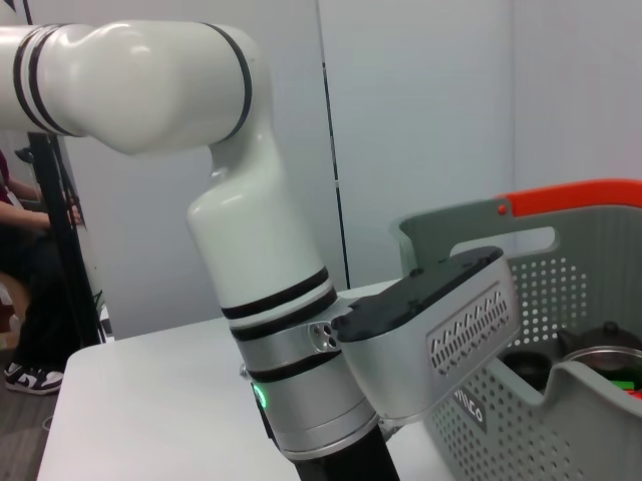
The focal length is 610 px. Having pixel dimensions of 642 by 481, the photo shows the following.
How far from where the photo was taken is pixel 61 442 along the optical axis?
0.630 metres

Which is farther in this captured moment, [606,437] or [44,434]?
[44,434]

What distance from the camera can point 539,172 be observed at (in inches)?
33.73

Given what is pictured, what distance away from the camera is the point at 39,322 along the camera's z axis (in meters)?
2.397

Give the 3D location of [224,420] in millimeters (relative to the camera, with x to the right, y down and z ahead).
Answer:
(-105, 181, 628)

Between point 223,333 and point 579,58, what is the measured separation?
22.12 inches

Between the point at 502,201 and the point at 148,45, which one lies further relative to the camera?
the point at 502,201

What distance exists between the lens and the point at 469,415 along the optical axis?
0.430 meters

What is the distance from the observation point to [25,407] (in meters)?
2.176

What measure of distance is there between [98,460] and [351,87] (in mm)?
605

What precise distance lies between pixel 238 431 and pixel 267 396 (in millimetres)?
300

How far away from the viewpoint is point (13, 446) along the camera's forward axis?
1952mm

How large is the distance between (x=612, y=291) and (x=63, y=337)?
7.478ft

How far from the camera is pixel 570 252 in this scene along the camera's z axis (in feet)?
1.994

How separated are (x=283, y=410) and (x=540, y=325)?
15.15 inches

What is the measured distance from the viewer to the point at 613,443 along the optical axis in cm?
28.0

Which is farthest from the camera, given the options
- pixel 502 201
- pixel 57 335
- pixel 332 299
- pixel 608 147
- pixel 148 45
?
pixel 57 335

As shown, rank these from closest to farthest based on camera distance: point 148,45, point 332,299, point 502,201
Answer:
1. point 148,45
2. point 332,299
3. point 502,201

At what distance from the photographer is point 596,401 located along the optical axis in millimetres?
283

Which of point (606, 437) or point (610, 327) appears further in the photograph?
point (610, 327)

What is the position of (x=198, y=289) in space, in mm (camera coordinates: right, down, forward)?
(-204, 70, 963)

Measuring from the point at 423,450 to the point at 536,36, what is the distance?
558 mm

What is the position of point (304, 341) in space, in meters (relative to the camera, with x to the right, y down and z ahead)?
(-0.012, 0.050, 0.317)
